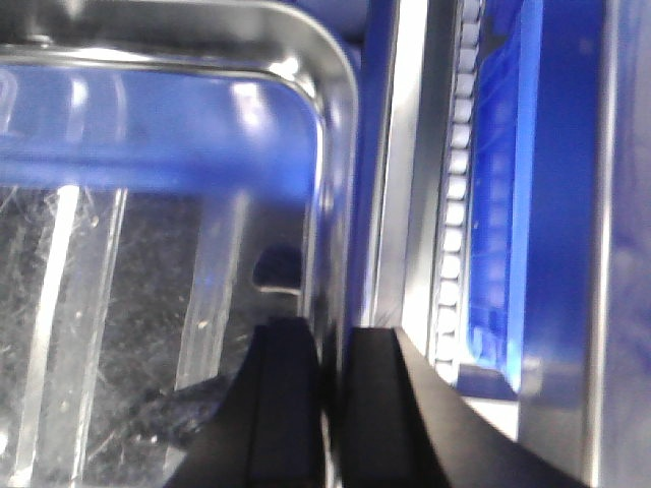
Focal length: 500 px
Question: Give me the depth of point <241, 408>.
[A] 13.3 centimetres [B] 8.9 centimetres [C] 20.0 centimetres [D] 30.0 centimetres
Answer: B

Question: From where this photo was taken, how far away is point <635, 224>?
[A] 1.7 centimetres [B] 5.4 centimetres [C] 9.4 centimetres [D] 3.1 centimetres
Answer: C

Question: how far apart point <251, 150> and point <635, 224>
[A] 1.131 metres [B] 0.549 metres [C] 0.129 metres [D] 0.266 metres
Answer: C

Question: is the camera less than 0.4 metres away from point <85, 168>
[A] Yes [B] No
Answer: A

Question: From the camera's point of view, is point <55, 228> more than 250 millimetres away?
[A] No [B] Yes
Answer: A

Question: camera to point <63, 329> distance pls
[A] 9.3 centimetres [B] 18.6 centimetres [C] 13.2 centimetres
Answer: B

